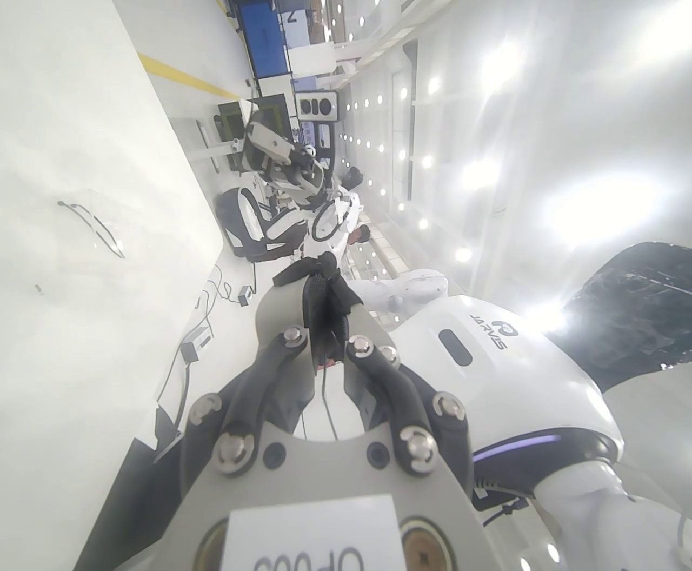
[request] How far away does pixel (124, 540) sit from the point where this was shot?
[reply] The depth is 49.2 centimeters.
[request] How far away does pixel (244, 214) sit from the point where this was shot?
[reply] The depth is 241.5 centimeters.
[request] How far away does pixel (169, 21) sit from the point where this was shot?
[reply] The depth is 220.4 centimeters.
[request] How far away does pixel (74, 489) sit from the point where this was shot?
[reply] The depth is 25.4 centimeters.
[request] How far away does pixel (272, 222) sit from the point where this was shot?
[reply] The depth is 271.6 centimeters.
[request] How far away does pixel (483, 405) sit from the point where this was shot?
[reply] The depth is 31.6 centimeters.
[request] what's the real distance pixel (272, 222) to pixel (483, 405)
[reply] Best guess: 269.2 centimeters.
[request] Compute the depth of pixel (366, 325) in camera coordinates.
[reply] Around 10.2 centimeters.
